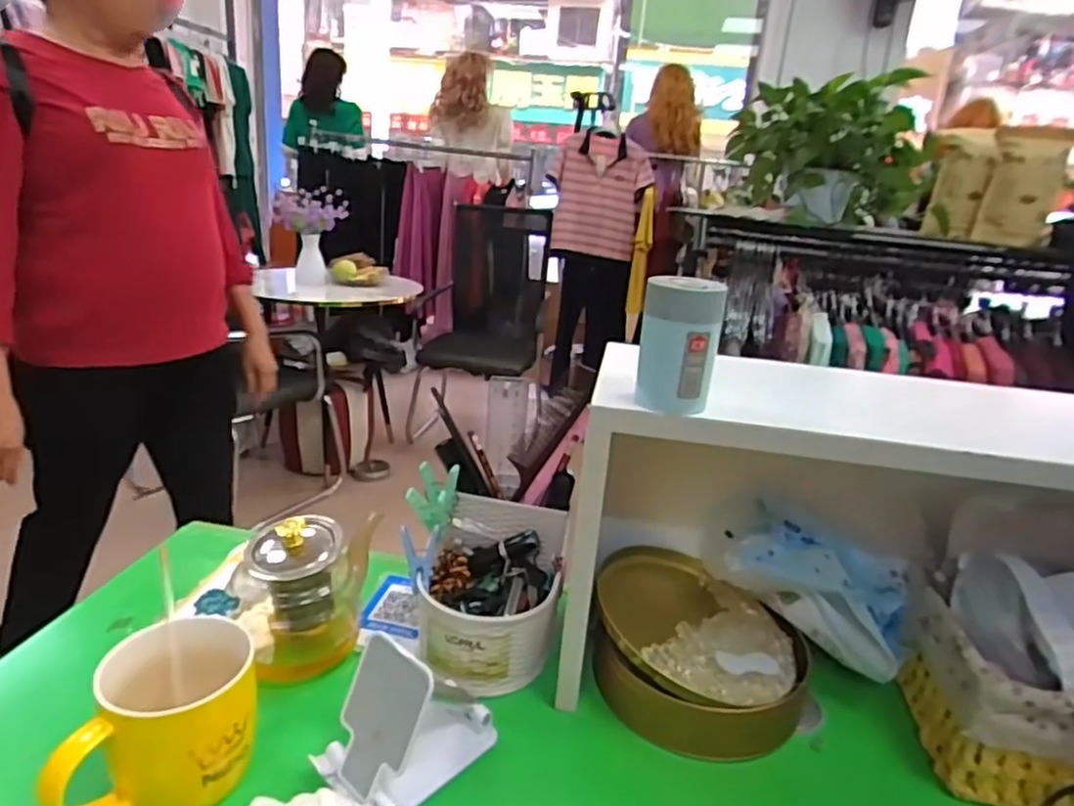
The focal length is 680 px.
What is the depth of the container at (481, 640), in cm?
56.3
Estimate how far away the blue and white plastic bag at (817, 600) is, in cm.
56.0
